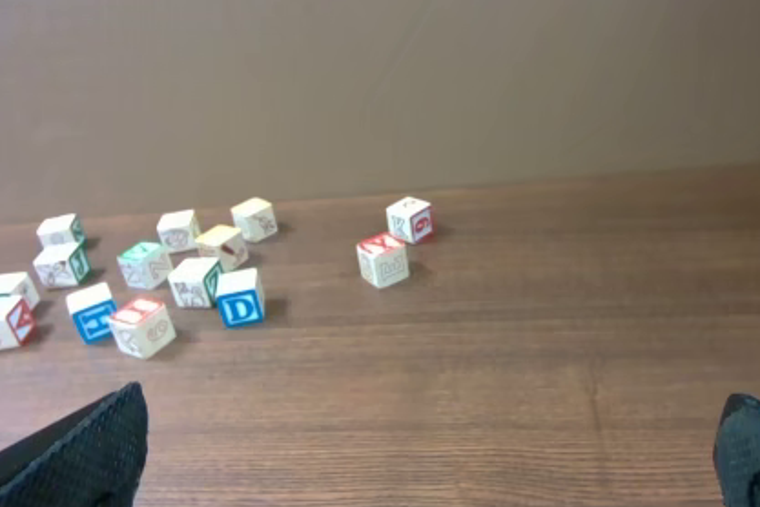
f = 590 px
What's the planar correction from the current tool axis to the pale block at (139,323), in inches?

Left by 8.2 in, then down by 7.0 in

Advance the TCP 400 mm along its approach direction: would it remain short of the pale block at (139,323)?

No

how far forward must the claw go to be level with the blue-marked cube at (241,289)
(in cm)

29.9 cm

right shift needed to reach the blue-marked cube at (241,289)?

No

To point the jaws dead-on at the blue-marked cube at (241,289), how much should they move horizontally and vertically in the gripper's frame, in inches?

Left by 5.6 in, then down by 6.6 in

